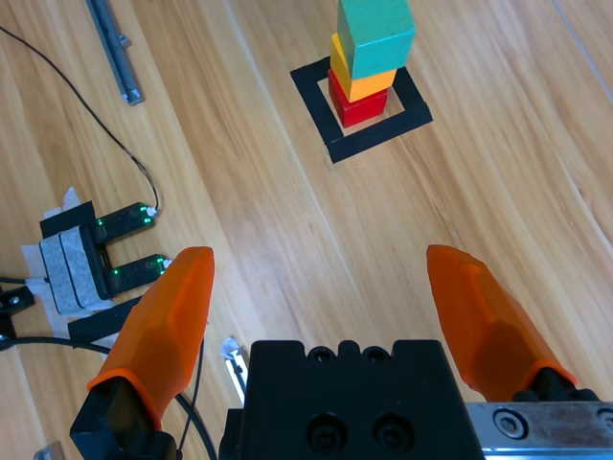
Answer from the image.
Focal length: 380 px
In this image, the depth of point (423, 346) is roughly 82 millimetres.
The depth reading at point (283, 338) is 337 millimetres.
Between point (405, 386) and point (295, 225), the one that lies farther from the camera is point (295, 225).
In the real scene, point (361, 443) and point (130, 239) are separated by 344 millimetres, point to point.
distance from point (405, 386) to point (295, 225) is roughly 279 millimetres
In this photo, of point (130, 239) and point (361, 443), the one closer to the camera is point (361, 443).
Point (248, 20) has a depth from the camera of 374 millimetres.
